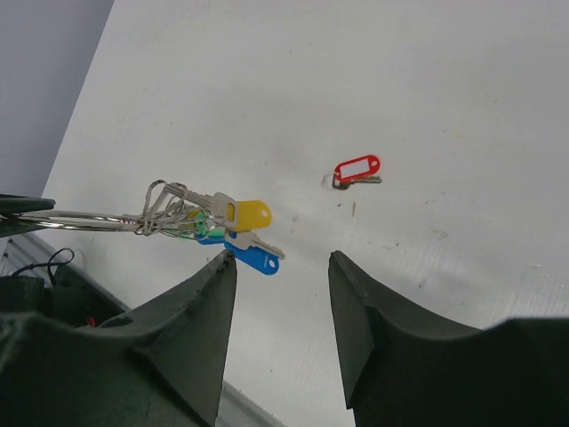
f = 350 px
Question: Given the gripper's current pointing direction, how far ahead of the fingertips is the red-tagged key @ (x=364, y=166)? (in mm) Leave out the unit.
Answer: 186

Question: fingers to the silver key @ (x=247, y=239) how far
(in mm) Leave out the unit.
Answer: 92

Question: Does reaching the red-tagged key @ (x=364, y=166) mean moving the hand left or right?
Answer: right

